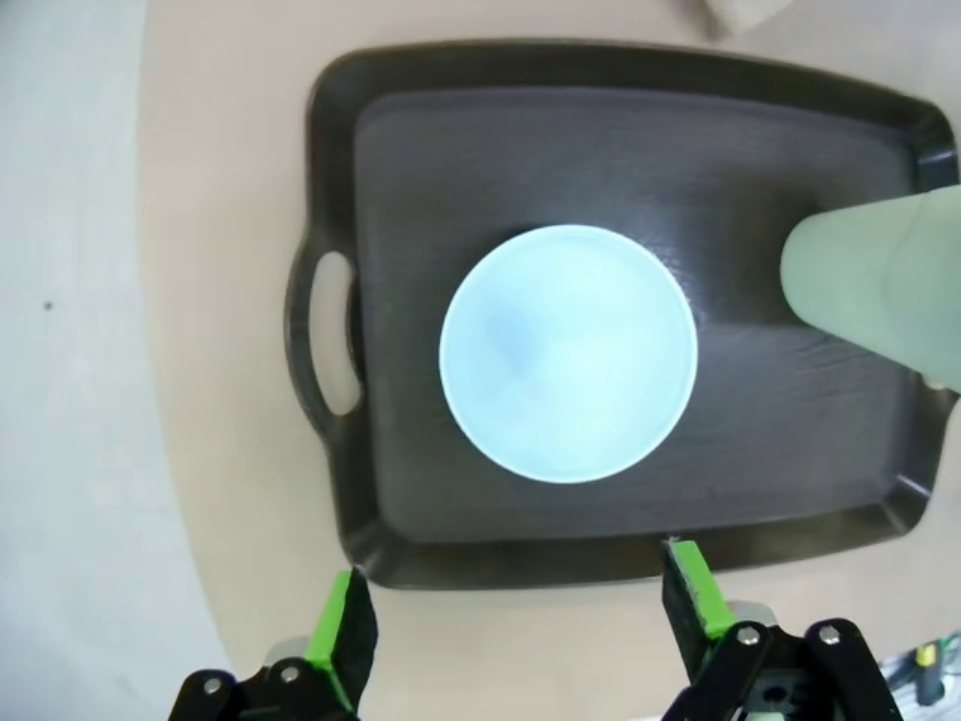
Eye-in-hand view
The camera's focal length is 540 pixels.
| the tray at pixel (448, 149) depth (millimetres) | 264 |
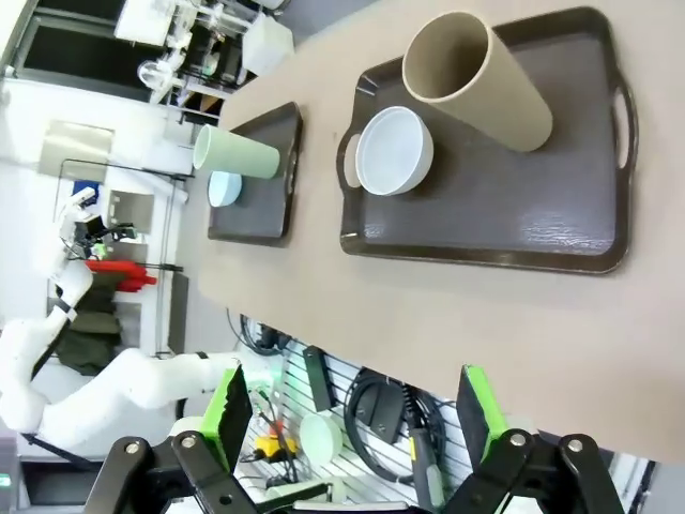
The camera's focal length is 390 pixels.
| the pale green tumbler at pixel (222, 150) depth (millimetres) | 665 |
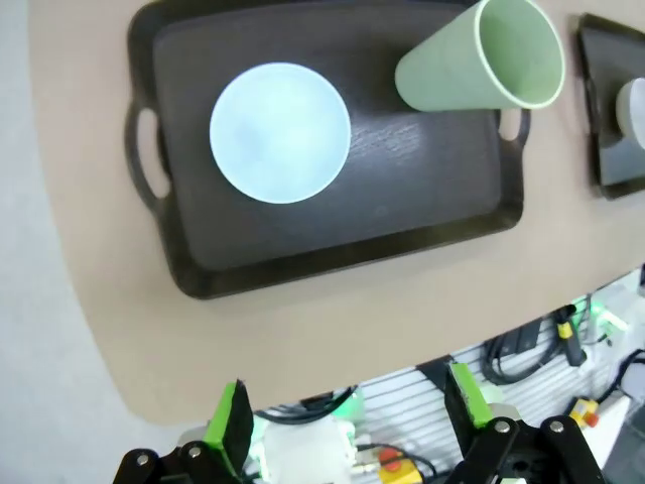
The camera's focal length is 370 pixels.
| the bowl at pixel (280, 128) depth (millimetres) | 324 |
